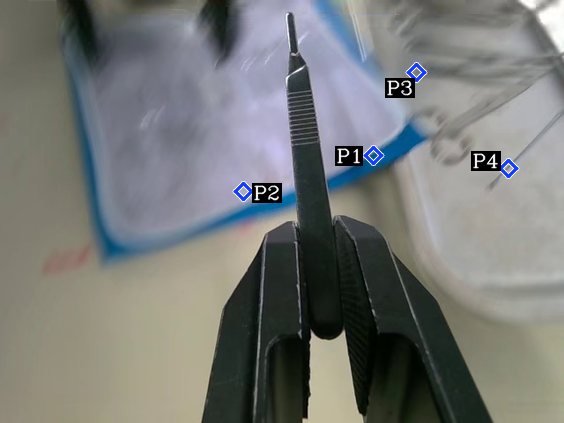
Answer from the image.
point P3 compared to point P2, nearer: point P2
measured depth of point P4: 22.4 cm
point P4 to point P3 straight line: 9.0 cm
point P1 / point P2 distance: 7.3 cm
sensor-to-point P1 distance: 18.8 cm
